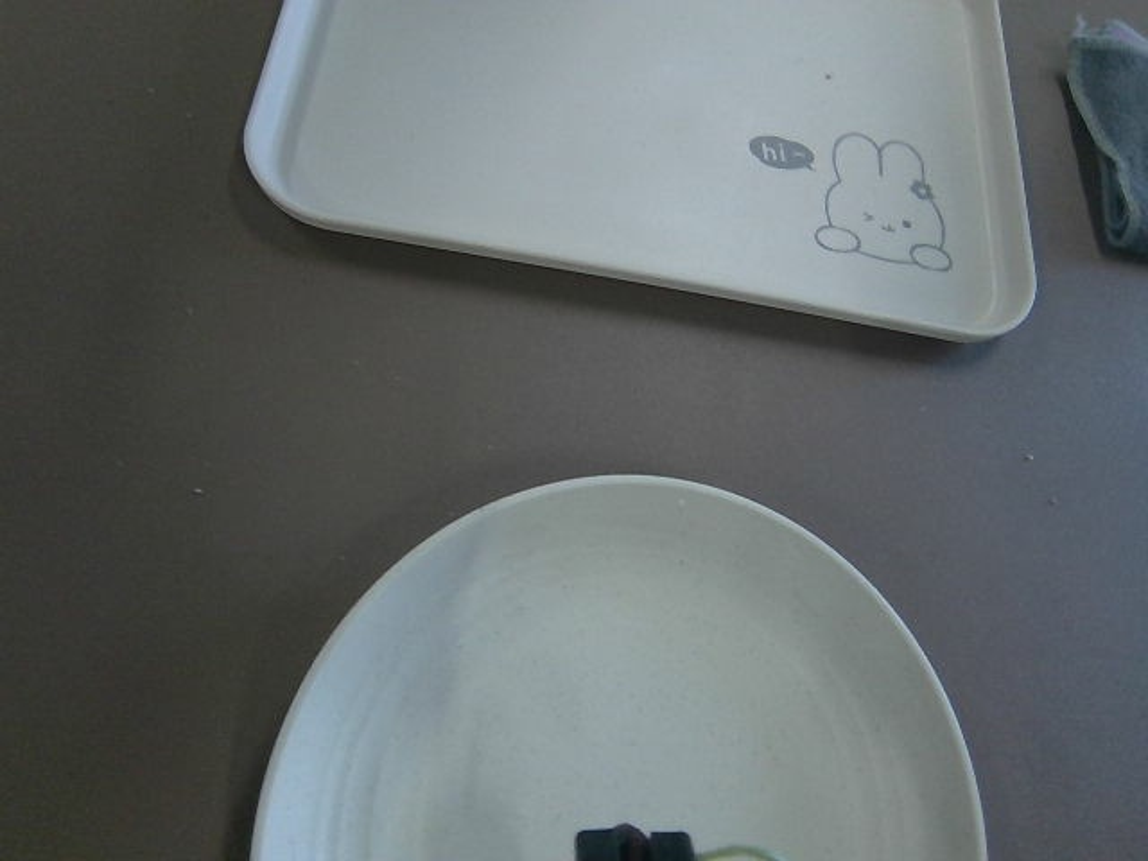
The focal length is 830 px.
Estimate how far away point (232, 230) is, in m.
0.289
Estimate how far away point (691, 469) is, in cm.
29.2
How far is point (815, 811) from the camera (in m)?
0.255
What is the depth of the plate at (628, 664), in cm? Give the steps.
Real size ≈ 18.0 cm
Edge pixels: (311, 668), (931, 668)
Size in the image = 931 - 311 = 620 px
Depth = focal length · real size / size in the image = 830 · 18.0 / 620 = 24.1 cm
